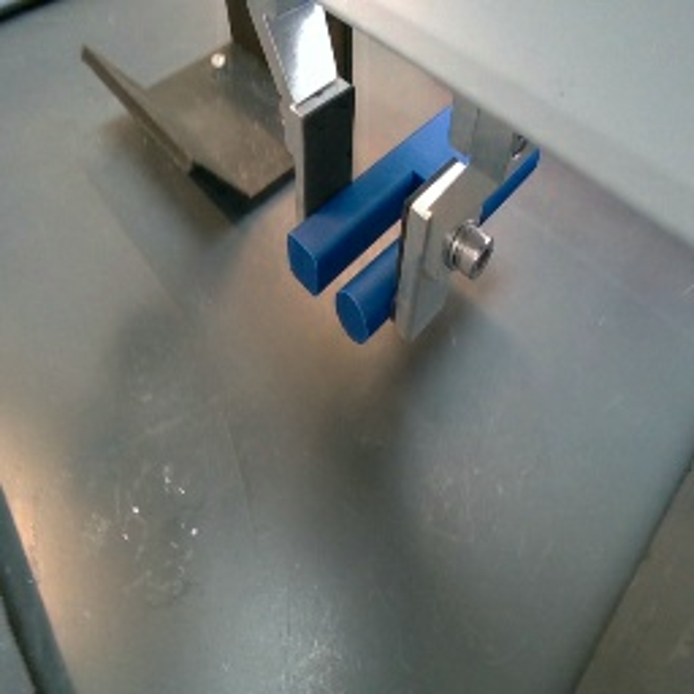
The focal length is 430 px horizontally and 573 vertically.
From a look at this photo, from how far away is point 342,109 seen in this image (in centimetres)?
13.2

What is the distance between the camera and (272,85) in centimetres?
27.5

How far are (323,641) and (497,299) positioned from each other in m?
0.134

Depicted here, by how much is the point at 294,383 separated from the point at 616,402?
13.3cm

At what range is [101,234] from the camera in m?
0.226

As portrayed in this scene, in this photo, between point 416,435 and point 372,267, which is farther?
point 416,435

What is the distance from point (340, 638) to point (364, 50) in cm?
29.2

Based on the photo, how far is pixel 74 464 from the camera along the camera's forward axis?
0.166 m

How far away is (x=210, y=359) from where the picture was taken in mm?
187

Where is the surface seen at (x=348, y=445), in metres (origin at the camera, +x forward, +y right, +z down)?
(0.166, 0.004, 0.028)

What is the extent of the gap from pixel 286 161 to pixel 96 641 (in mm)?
189

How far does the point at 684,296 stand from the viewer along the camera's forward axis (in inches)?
7.71

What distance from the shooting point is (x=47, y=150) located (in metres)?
0.263

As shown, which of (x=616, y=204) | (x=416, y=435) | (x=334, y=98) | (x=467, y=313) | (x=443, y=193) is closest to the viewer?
(x=443, y=193)

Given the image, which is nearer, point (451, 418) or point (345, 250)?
point (345, 250)

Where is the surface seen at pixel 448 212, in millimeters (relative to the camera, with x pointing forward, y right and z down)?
(104, 27, -25)

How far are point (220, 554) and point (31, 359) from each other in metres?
0.117

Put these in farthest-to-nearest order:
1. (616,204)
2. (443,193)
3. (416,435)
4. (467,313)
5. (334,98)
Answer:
(616,204) > (467,313) > (416,435) > (334,98) > (443,193)

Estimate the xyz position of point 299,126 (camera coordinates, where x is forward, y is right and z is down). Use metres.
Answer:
(0.125, -0.012, -0.049)

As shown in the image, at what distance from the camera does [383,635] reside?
0.445ft

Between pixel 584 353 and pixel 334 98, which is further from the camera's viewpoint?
pixel 584 353

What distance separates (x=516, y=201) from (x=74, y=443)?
0.229m

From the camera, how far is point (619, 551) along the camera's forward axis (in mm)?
145
